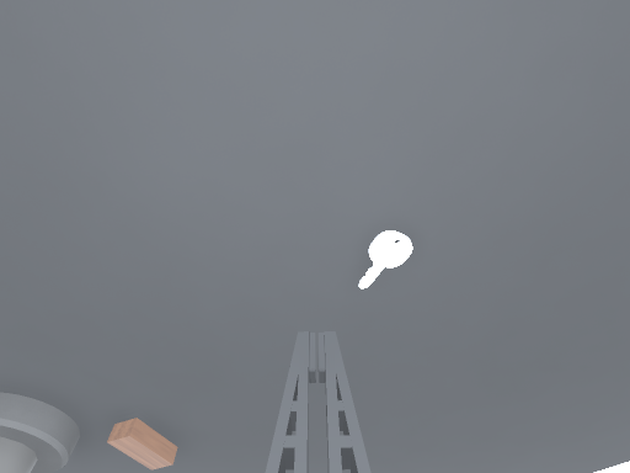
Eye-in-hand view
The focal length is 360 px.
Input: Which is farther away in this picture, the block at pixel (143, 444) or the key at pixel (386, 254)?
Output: The block.
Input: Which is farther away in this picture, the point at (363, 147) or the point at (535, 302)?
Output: The point at (535, 302).
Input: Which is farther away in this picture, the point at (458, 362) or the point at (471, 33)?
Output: The point at (458, 362).
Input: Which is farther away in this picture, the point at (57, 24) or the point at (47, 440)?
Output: The point at (47, 440).
